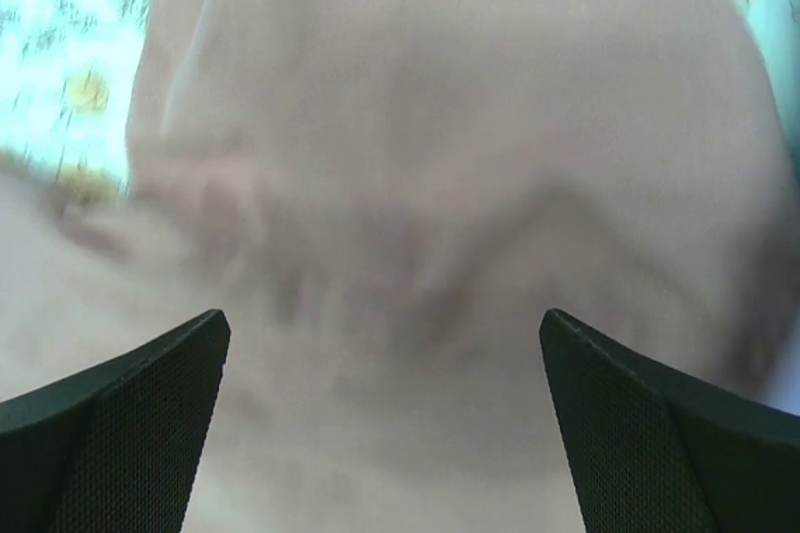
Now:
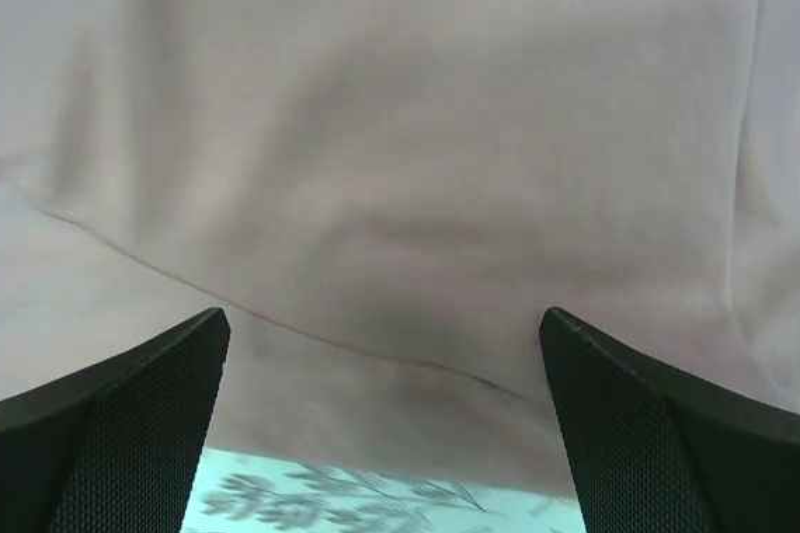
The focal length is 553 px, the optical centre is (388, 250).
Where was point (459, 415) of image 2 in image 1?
out of view
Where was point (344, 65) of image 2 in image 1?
out of view
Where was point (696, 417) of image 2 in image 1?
on the gripper
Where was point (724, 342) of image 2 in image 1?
out of view
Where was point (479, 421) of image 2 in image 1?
out of view
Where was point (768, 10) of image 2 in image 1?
out of view
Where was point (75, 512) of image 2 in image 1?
on the gripper
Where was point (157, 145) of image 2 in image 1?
out of view
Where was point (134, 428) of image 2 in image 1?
on the gripper
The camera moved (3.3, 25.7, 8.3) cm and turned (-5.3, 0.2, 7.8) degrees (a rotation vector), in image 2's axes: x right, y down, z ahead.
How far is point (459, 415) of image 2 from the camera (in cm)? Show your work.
In image 1: out of view, so can't triangulate
Depth ≈ 17.9 cm
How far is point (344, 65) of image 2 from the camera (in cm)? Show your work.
In image 1: out of view, so can't triangulate
Depth ≈ 15.2 cm
